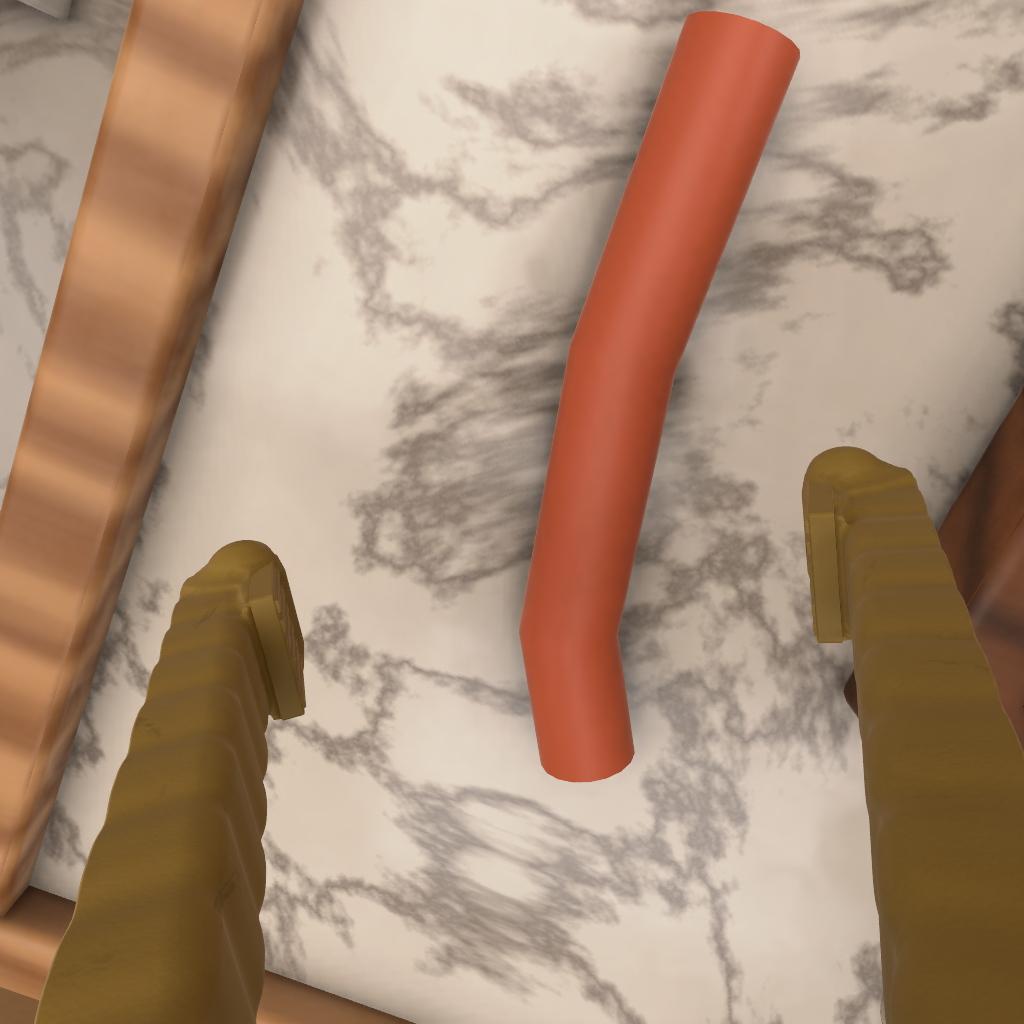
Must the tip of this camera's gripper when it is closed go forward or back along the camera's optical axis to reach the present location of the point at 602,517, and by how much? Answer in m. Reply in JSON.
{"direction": "forward", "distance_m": 0.097}

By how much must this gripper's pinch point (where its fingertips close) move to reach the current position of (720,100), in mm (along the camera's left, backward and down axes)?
(-63, -55, -157)

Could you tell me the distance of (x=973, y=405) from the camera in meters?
0.357

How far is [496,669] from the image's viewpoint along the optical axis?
39.8 cm

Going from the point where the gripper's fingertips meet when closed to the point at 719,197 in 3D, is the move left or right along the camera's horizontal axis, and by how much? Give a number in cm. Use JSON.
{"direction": "right", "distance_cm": 6.6}

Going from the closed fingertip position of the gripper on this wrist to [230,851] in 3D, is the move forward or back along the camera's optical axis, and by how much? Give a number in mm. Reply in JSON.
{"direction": "back", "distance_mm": 119}

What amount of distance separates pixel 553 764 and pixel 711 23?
0.297m

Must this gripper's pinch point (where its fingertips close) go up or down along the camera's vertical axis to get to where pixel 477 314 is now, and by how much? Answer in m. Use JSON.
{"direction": "up", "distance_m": 0.098}

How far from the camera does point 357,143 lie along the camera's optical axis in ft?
1.101

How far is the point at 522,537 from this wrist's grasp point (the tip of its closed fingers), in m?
0.146

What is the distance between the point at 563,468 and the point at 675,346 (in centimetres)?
6.4

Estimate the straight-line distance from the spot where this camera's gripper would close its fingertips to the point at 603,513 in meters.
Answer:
0.102

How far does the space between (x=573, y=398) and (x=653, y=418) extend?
32 millimetres

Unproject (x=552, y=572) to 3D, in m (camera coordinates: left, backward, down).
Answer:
(-0.017, -0.342, 0.025)

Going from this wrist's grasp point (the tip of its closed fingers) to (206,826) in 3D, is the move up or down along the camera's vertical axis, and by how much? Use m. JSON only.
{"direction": "down", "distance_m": 0.029}

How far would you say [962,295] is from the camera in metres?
0.345

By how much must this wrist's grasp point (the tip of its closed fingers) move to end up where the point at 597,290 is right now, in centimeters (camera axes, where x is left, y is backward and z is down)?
(-2.4, -8.5, -9.9)

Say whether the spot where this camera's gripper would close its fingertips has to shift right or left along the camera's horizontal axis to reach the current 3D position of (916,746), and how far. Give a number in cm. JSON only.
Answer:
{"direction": "right", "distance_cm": 4.1}

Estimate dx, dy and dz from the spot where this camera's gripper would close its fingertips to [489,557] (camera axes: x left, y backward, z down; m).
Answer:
(0.019, -0.149, 0.007)

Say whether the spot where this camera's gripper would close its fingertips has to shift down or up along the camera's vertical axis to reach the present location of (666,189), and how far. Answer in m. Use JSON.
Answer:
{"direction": "up", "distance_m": 0.130}
